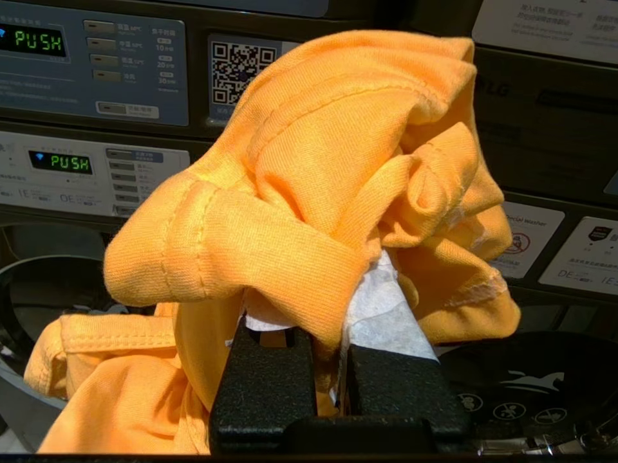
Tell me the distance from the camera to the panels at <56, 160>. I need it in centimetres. 46.2 centimeters
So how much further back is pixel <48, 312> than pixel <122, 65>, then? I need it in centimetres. 28.0 centimeters
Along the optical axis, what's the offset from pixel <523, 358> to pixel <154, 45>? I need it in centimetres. -28.7 centimeters
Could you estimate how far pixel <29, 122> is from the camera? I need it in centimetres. 43.1 centimeters
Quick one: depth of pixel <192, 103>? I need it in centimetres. 42.3 centimeters
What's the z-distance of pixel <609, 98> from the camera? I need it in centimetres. 38.9 centimeters
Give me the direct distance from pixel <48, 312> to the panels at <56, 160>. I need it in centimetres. 33.7 centimeters
